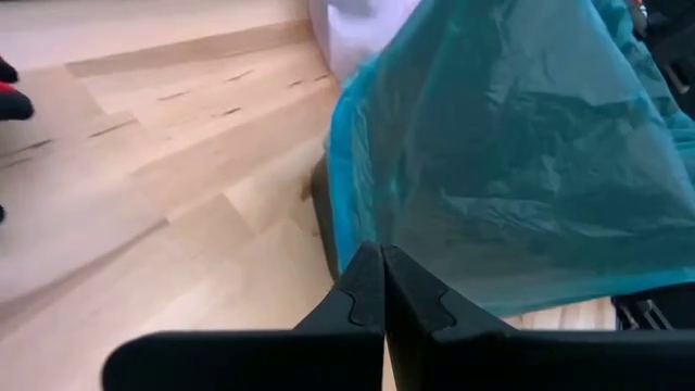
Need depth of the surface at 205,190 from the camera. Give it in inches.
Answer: 10.5 in
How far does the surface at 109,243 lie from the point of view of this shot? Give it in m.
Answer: 0.215 m
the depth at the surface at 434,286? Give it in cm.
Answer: 7.4 cm
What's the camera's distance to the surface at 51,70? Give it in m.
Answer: 0.234 m
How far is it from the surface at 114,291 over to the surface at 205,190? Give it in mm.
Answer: 90 mm
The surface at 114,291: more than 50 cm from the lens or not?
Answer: no
